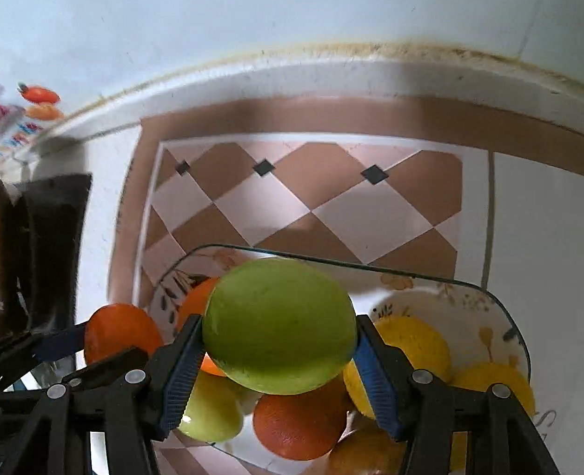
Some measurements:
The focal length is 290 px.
**How far back from the lens is the spot at (164, 59)? (in m)**
0.181 m

**How far back from the lens is the spot at (380, 301)? (in m)**
0.160 m

**How far back from the lens is the spot at (220, 34)? (in m)**
0.154 m

**How far back from the lens is the spot at (345, 196)? (in m)**
0.189 m

**How far back from the lens is the spot at (395, 294)? (in m)**
0.153 m

**How far back from the lens is the spot at (203, 290)? (in m)**
0.160 m

